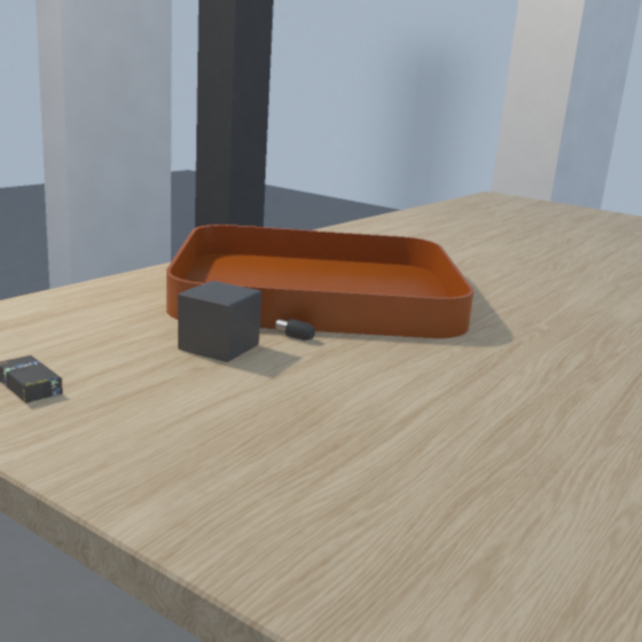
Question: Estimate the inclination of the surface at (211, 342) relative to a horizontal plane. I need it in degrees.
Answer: 90

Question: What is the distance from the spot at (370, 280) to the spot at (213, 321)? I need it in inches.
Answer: 12

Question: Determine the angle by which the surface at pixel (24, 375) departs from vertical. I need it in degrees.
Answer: 89

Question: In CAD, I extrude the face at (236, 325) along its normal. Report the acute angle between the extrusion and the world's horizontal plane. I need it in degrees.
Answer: 0

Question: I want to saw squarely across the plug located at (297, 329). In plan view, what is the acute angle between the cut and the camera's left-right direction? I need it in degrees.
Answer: 61

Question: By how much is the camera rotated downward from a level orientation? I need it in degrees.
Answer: 19

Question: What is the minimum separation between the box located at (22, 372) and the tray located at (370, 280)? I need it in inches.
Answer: 7

